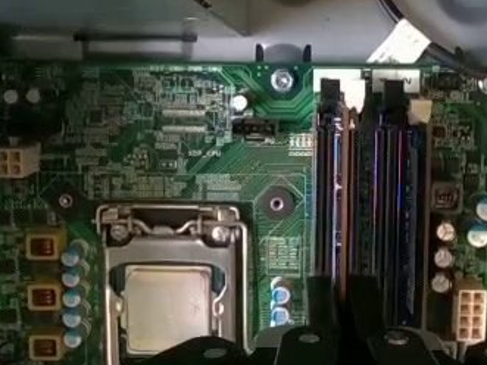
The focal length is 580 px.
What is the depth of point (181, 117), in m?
0.204
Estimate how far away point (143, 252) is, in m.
0.204
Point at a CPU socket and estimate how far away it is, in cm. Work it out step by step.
Pixel: (174, 256)
Opposite edges: (105, 289), (247, 278)
Apparent size = √((247 − 105)² + (289 − 278)²) = 142 px
Real size ≈ 5.0 cm
Depth = focal length × real size / apparent size = 580 × 5.0 / 142 = 20.4 cm
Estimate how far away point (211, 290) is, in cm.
20.5
